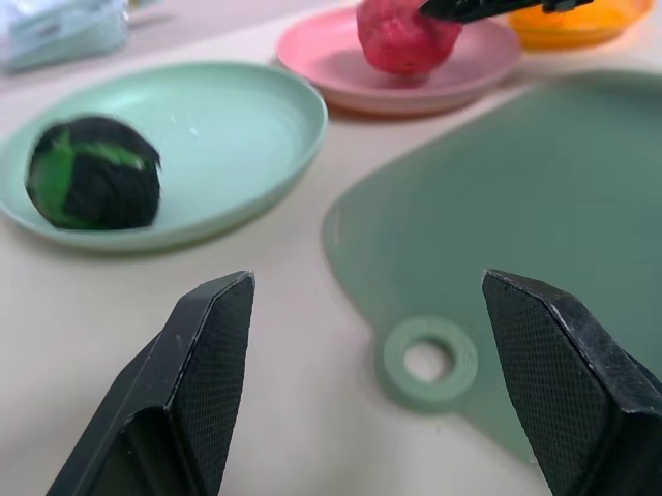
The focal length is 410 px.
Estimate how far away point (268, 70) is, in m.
0.298
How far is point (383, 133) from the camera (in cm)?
27.4
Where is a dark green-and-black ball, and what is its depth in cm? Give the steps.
Pixel: (93, 171)
Edge pixels: (28, 173), (157, 173)
Size in pixels = 157 - 28 = 129 px
Physical size ~ 5.9 cm
Distance = focal length * physical size / size in pixels = 410 * 5.9 / 129 = 18.8 cm
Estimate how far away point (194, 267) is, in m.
0.198
